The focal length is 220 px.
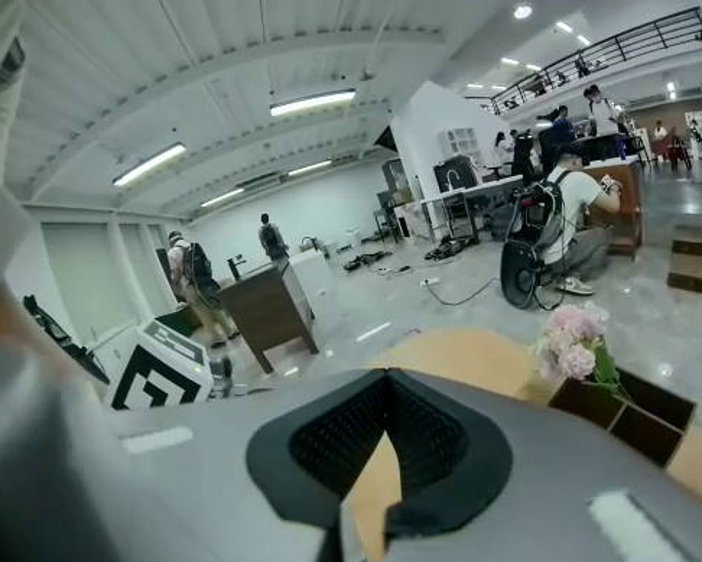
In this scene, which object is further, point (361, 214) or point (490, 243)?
point (361, 214)

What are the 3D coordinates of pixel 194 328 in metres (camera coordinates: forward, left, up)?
(3.952, 3.108, -0.966)

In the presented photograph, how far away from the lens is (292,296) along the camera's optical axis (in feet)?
5.312

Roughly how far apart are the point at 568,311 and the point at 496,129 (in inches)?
250.66

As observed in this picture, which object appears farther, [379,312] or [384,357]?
[379,312]

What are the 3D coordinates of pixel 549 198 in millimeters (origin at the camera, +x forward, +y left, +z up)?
(894, -1143, 470)

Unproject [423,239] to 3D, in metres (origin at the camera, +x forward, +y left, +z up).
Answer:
(3.819, -1.343, 0.775)

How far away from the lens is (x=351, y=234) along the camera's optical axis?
16.787 feet

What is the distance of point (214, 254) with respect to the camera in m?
4.944

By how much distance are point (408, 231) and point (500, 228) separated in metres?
1.944

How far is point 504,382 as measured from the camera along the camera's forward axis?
0.374 meters

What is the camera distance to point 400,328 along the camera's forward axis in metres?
1.572

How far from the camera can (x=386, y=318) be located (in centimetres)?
180.3

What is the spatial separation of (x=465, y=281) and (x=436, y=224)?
211.8cm

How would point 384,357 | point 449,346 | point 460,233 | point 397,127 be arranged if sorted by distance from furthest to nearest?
point 397,127 > point 460,233 > point 384,357 > point 449,346

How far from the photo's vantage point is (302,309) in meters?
1.823

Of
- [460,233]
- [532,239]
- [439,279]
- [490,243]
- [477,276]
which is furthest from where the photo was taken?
[460,233]

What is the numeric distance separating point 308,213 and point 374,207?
1584mm

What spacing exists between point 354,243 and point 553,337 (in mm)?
5051

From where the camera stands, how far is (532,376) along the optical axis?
0.344 metres

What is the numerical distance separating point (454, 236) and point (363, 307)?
1.793m

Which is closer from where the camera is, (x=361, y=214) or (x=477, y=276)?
(x=477, y=276)

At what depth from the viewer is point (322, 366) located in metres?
1.522
